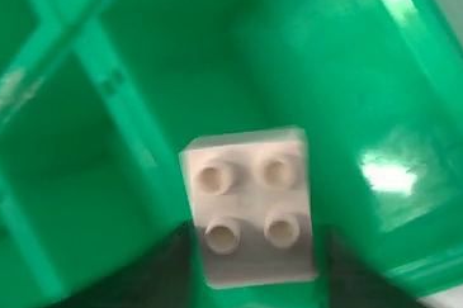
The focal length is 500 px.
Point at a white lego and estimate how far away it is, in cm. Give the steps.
Location: (245, 178)
Endpoints: (241, 133), (254, 283)
Span in the image = √((254 - 241)² + (283 - 133)²) = 151 px
Physical span ≈ 4.1 cm
Distance from the camera = focal length × physical span / span in the image = 500 × 4.1 / 151 = 13.6 cm
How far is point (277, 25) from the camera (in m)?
0.246
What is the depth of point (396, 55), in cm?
22.0
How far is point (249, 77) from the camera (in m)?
0.259
